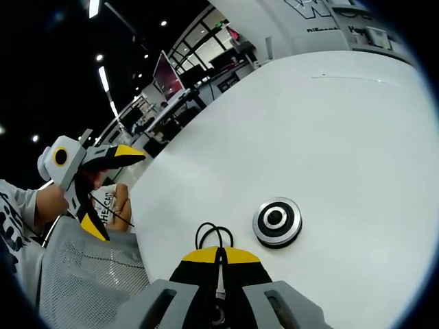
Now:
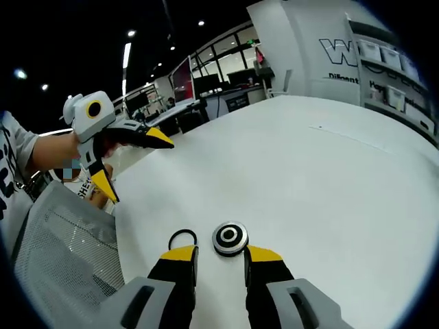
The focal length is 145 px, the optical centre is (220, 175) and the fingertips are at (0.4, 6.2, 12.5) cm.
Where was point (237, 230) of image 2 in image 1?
[285, 209]
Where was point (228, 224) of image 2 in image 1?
[269, 203]
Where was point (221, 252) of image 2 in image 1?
[270, 244]
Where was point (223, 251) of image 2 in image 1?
[271, 242]
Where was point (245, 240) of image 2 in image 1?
[299, 220]
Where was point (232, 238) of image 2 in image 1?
[281, 222]
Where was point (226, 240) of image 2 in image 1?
[274, 227]
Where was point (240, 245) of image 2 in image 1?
[294, 229]
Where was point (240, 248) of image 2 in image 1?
[295, 233]
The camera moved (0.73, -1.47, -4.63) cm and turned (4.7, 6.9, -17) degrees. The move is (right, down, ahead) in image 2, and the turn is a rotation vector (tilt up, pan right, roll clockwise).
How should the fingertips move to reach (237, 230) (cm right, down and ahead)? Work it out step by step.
Match in image 1: (285, 209)
Lens distortion: too large to triangulate
Estimated depth ≈ 16.0 cm
Right of the camera ≈ 2.0 cm
Down from the camera ≈ 6.4 cm
From the fingertips = (right, down, depth) - fingertips = (2.0, 6.4, 16.0) - (0.4, 6.2, 12.5) = (1.6, 0.2, 3.5) cm
If I closed now, would that point be between the fingertips? no
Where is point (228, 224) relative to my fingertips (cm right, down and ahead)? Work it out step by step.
Match in image 1: (269, 203)
Lens distortion: small
Without the rotation = (269, 203) rotated by (-4.7, -6.9, 17) degrees = (239, 225)
Parallax in x = 239 - 228 = 11 px
Pixels from centre = 239 - 220 = 19 px
Depth = (focal length · move right - pixels from centre · move ahead) / parallax = (145 · 0.73 - 19 · (-4.63)) / 11 = (105.85 - (-87.97)) / 11 = 193.82 / 11 = 17.6 cm
Right of the camera ≈ 0.9 cm
Down from the camera ≈ 6.1 cm
From the fingertips = (right, down, depth) - fingertips = (0.9, 6.1, 17.6) - (0.4, 6.2, 12.5) = (0.5, -0.1, 5.1) cm
If I closed now, would that point be between the fingertips? no
